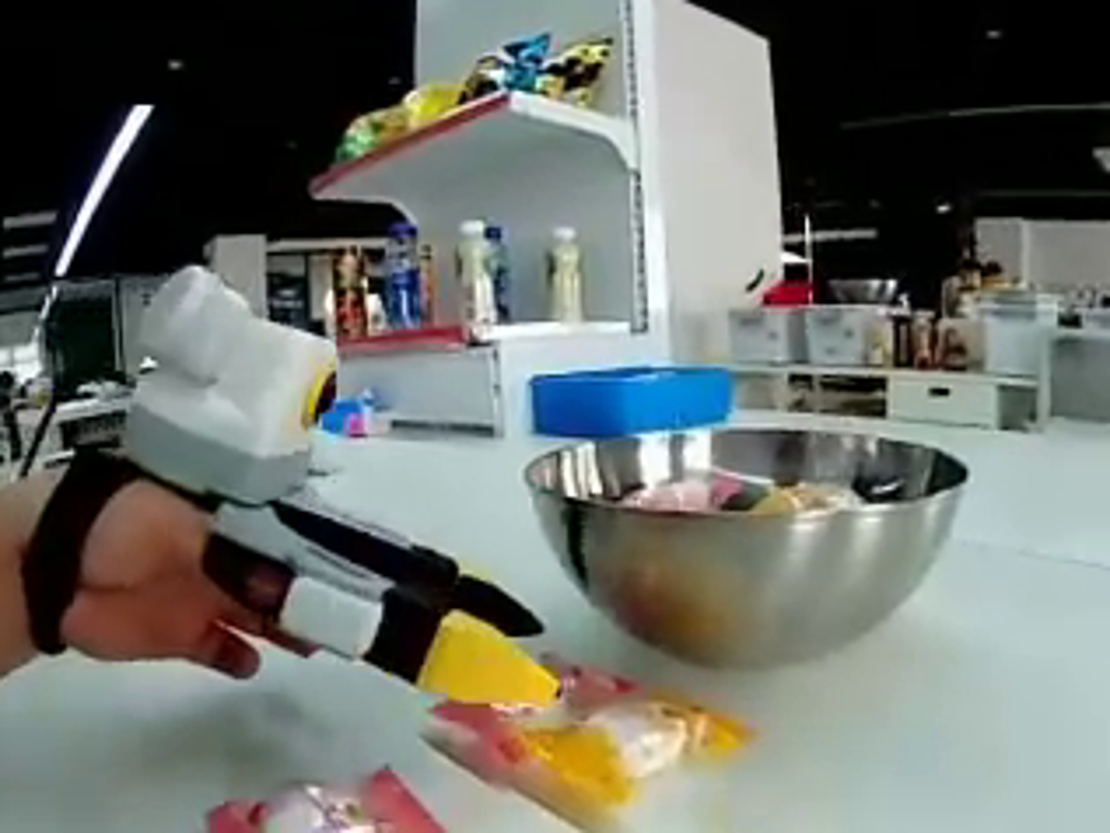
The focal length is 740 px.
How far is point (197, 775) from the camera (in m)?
0.243
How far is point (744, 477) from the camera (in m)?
0.414
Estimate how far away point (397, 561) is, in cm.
30.8
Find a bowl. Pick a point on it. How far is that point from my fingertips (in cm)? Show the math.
Where the fingertips would meet: at (653, 800), depth ≈ 12.8 cm
Bowl: at (712, 586), depth ≈ 25.8 cm
Ahead = object depth - fingertip depth = 25.8 - 12.8 = 13.0 cm
Right of the fingertips ≈ 3.1 cm
Down from the fingertips ≈ -2.5 cm
Straight-line distance = √(ahead² + right² + down²) = √(13.0² + 3.1² + (-2.5)²) = 13.6 cm
